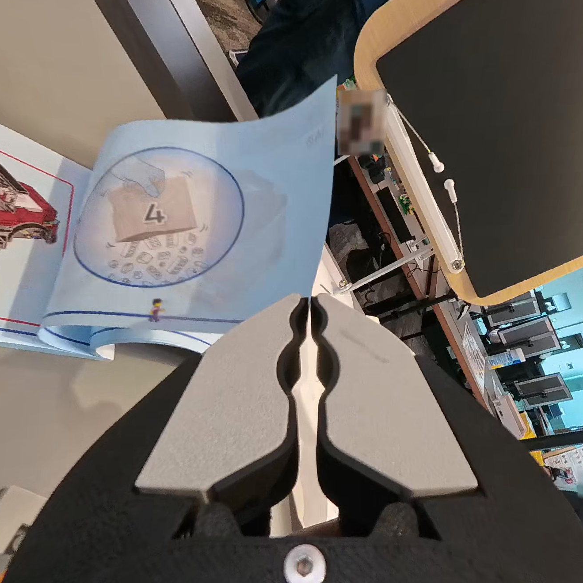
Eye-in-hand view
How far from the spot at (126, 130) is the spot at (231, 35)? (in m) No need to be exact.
3.11 m
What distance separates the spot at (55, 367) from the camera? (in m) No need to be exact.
0.19 m
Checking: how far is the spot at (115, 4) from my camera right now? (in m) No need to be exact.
0.35 m
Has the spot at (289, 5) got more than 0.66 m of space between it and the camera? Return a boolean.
true
